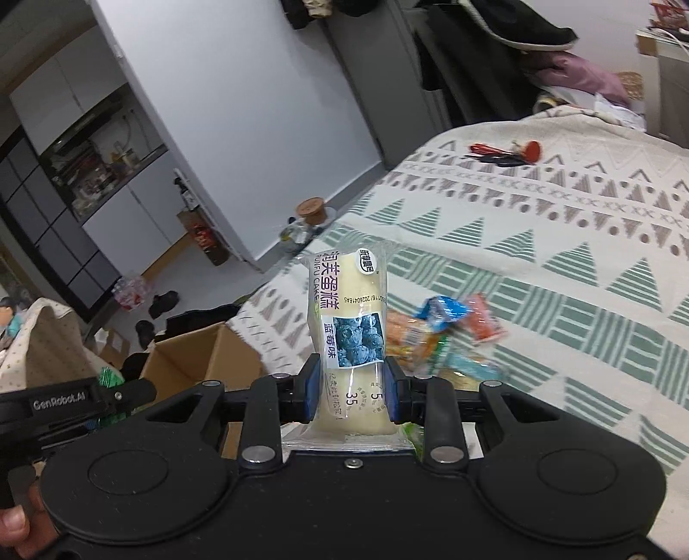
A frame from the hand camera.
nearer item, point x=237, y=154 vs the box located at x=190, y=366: box located at x=190, y=366
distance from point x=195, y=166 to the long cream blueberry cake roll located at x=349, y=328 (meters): 1.4
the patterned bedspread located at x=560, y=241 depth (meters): 0.3
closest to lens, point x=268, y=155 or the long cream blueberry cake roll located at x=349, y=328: long cream blueberry cake roll located at x=349, y=328
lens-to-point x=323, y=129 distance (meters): 1.5
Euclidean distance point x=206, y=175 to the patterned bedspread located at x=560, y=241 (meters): 1.3
